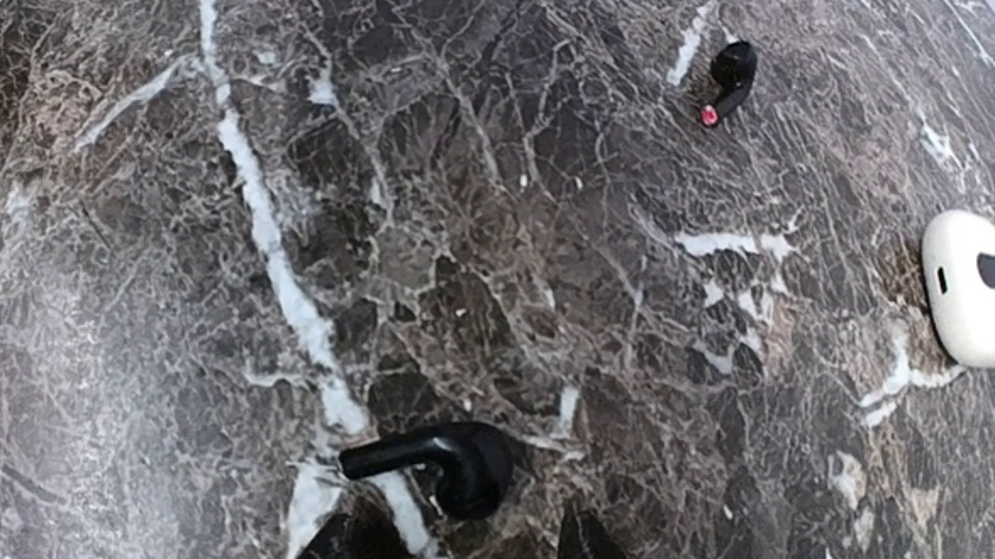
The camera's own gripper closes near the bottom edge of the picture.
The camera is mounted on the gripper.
**Question:** Still short of the dark earbud near (472, 456) after the jaws advance 2 cm straight ahead?
**Answer:** no

